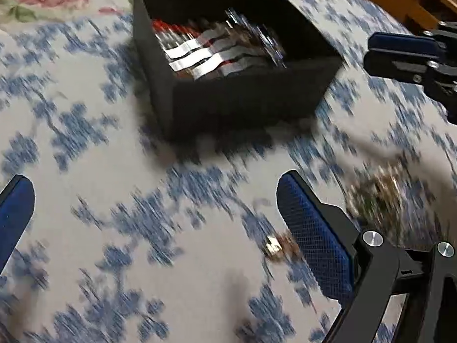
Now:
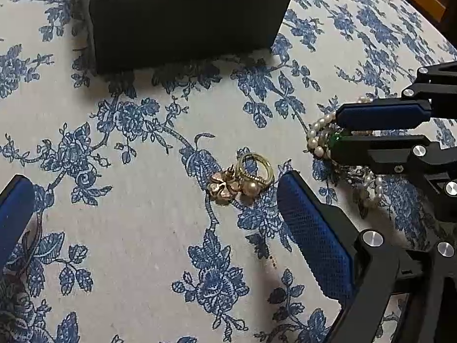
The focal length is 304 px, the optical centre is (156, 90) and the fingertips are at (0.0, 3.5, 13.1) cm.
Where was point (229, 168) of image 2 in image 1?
[283, 231]
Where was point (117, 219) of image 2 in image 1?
[188, 278]
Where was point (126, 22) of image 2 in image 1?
[201, 100]
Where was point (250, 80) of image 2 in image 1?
[298, 147]
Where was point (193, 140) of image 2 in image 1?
[253, 206]
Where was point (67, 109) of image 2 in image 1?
[139, 175]
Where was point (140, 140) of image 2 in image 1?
[207, 207]
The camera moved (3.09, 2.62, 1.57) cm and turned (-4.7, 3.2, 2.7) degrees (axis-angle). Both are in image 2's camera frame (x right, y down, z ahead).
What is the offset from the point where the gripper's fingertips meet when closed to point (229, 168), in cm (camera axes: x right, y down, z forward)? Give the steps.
In image 1: (283, 231)
Lens distortion: too large to triangulate
Depth ≈ 14.5 cm
Right of the camera ≈ 3.7 cm
Down from the camera ≈ 3.8 cm
From the fingertips = (right, down, depth) − fingertips = (3.7, 3.8, 14.5) − (0.0, 3.5, 13.1) = (3.7, 0.3, 1.4) cm
Between the fingers? maybe
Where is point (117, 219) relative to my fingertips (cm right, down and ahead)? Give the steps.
In image 1: (188, 278)
Lens distortion: too large to triangulate
Depth ≈ 12.7 cm
Right of the camera ≈ -1.8 cm
Down from the camera ≈ 5.8 cm
From the fingertips = (right, down, depth) − fingertips = (-1.8, 5.8, 12.7) − (0.0, 3.5, 13.1) = (-1.8, 2.3, -0.4) cm
Between the fingers? no
